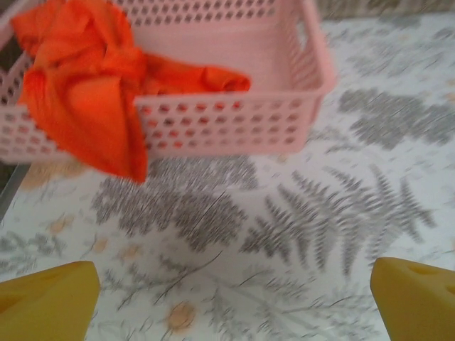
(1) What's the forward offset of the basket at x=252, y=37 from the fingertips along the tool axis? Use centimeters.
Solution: 35.9 cm
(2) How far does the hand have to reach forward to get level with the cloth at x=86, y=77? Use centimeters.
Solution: 15.6 cm
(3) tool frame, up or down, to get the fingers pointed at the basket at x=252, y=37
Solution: up
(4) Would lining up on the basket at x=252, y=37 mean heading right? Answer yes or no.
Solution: yes
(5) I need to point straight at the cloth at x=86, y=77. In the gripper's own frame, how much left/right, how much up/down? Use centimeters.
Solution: left: 11.5 cm, up: 4.4 cm
